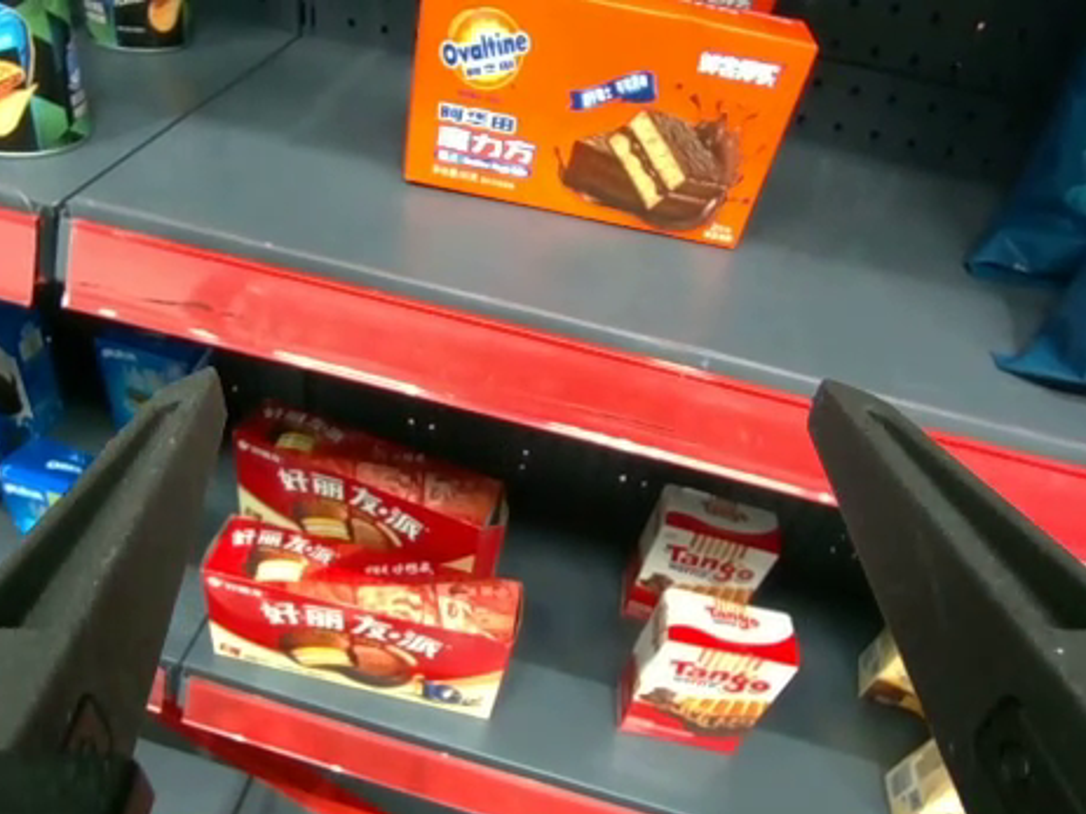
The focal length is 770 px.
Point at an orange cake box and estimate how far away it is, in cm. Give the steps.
Location: (714, 665)
Edges: (634, 655), (780, 690)
Apparent span = √((780 - 634)² + (690 - 655)²) = 150 px
Physical span ≈ 11.2 cm
Distance = focal length · physical span / apparent span = 770 · 11.2 / 150 = 57.5 cm
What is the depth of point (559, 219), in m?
0.383
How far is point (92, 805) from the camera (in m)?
0.061
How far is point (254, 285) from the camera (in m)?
0.323
